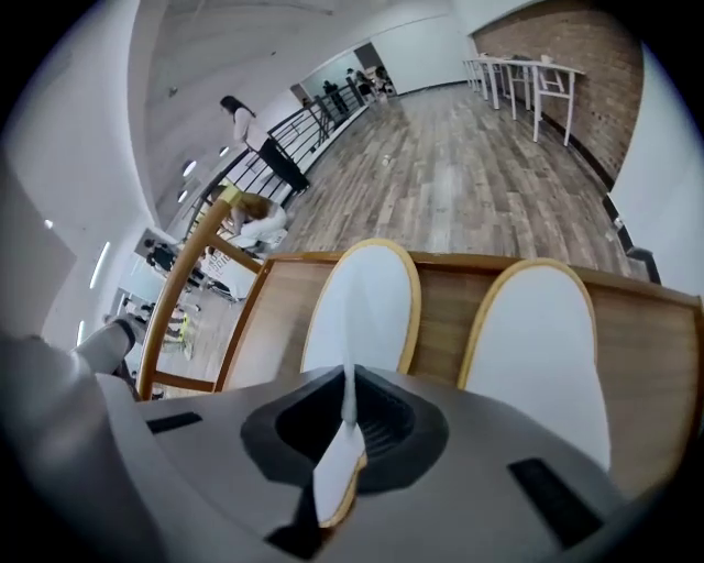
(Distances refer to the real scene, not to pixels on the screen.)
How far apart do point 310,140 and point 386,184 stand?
2.68 meters

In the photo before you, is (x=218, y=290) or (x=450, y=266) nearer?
(x=450, y=266)

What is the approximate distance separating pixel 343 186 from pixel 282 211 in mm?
741

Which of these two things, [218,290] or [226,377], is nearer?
[226,377]

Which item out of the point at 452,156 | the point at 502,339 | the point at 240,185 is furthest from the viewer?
the point at 240,185

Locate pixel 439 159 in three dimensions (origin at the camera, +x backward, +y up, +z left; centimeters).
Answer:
(-115.9, 112.4, -78.2)

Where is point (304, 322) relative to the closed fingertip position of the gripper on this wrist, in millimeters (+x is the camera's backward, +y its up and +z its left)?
(-83, 11, 48)

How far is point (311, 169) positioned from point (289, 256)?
125.79 inches

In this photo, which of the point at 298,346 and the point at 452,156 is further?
the point at 452,156

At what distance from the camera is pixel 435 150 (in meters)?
1.25

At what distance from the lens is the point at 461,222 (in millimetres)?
840

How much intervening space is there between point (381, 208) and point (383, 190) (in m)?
0.24

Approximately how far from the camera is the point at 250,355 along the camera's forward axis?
213 mm

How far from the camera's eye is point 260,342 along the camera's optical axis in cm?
21.4

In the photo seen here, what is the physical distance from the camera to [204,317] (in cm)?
234.1

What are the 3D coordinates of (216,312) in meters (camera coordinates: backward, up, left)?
(-2.067, -0.385, 2.001)

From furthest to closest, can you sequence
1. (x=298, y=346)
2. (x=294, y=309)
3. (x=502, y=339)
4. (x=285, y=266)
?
(x=285, y=266) → (x=294, y=309) → (x=298, y=346) → (x=502, y=339)

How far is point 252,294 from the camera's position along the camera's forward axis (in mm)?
263

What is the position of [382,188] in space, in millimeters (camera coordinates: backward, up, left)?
(-1338, 873, -278)

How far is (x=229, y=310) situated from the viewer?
1823mm

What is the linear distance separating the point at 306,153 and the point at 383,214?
275.0cm

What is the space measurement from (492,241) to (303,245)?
147.0cm

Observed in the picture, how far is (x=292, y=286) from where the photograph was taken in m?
0.23

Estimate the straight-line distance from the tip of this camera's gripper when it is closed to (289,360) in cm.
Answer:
9.9

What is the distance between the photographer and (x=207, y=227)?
0.640 ft

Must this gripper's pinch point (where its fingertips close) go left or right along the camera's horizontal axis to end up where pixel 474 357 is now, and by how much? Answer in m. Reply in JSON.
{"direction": "right", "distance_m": 0.096}

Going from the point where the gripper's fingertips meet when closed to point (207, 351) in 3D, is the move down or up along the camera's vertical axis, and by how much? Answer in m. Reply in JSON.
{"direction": "down", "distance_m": 0.836}
